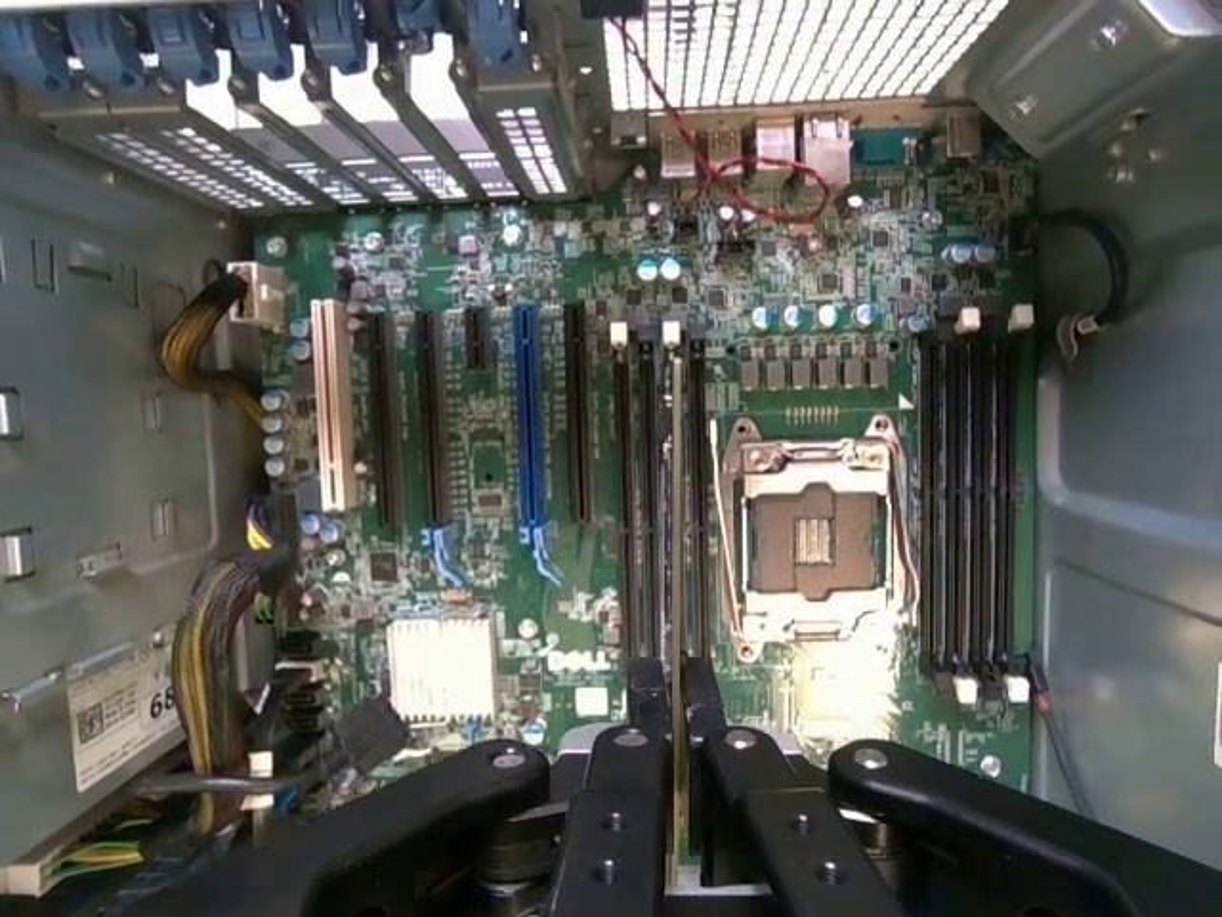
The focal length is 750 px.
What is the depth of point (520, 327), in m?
0.303
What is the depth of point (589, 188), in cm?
30.0
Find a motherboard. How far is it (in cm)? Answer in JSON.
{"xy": [652, 419], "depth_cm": 30.9}
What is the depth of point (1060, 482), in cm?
29.5
